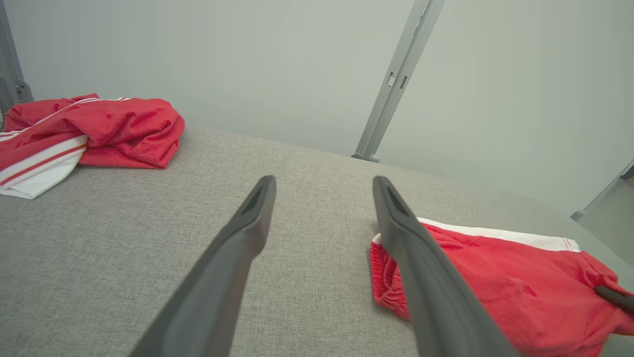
Of the spot at pixel 123,25 and the spot at pixel 527,157, the more distant from the viewpoint is the spot at pixel 527,157.
The spot at pixel 347,151 appears at a camera distance of 73.3 centimeters.
Looking through the camera, the spot at pixel 283,208 is about 28.0 centimeters away.
